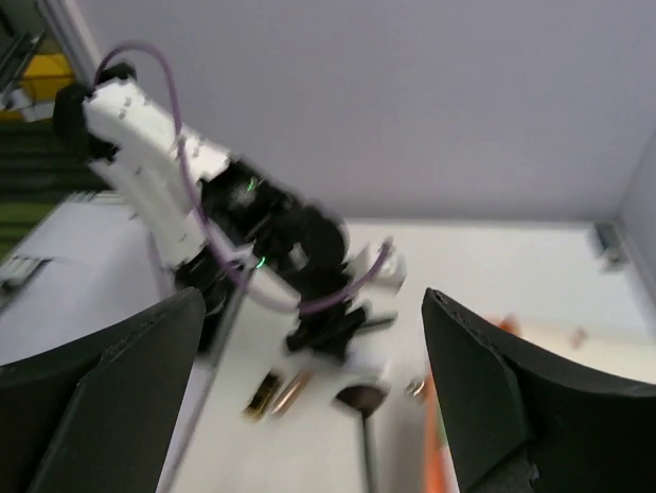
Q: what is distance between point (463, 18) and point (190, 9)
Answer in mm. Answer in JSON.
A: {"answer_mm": 455}
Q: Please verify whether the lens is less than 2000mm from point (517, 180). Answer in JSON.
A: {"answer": true}
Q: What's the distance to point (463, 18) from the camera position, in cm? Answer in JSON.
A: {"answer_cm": 65.3}
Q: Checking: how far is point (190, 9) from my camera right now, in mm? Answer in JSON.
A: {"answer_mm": 707}
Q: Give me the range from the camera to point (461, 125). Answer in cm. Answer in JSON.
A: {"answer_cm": 77.4}
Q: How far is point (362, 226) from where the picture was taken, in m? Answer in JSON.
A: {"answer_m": 0.916}
